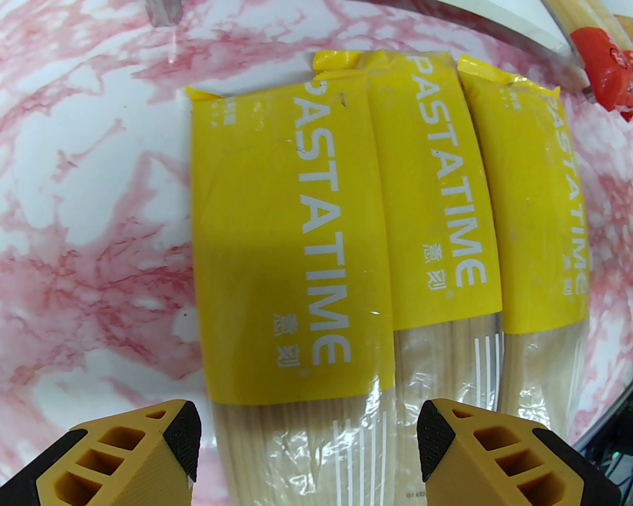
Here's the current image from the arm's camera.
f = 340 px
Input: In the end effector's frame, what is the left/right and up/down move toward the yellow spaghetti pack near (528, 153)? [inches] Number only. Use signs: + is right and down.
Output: (5.0, -2.6)
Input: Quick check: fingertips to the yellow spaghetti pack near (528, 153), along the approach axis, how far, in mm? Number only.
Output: 85
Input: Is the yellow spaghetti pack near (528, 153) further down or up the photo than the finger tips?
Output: up
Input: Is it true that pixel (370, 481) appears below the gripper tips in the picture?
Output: yes
